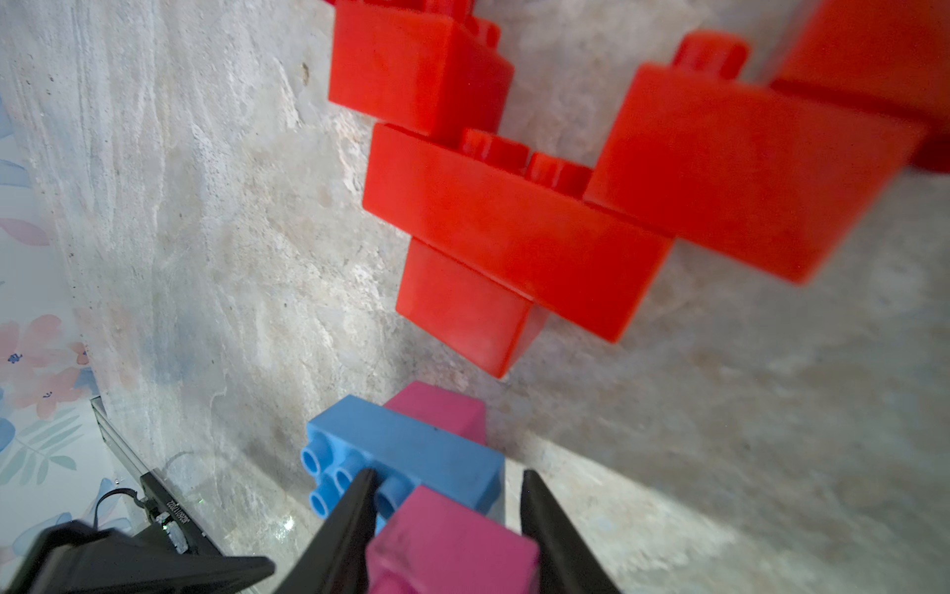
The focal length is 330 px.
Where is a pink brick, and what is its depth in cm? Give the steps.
Pixel: (440, 547)
Opposite edges: (373, 540), (531, 540)
Size in the image = 531 - 373 = 158 px
Actual size ≈ 3.3 cm
Depth = focal length · actual size / size in the image = 330 · 3.3 / 158 = 6.9 cm
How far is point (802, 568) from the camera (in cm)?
7.9
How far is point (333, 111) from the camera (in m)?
0.121
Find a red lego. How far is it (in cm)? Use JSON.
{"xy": [420, 71], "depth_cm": 6.6}
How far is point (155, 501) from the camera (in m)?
0.403
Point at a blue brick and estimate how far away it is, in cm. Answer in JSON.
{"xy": [357, 436], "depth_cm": 10.1}
